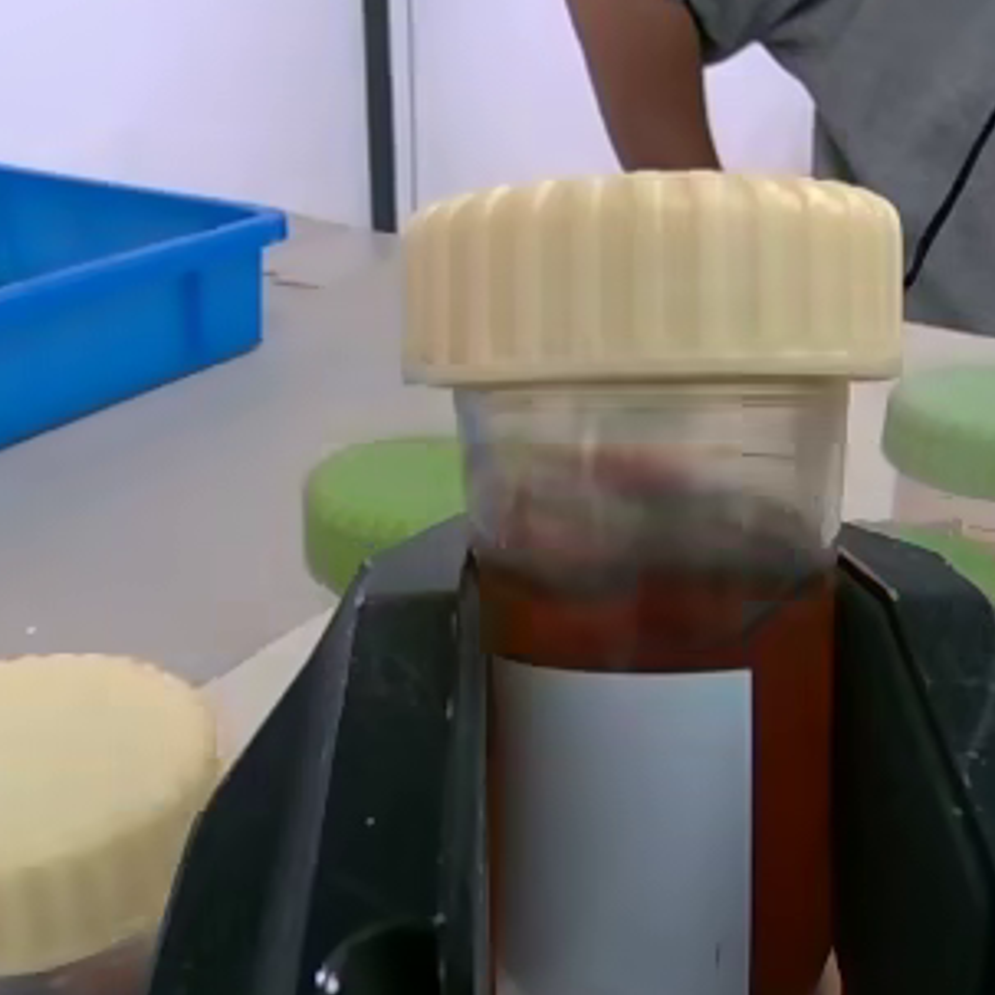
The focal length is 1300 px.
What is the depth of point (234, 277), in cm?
54.7
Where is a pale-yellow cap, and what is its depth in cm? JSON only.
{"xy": [11, 816], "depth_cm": 11.4}
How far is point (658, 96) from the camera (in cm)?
86.3
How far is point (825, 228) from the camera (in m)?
0.071
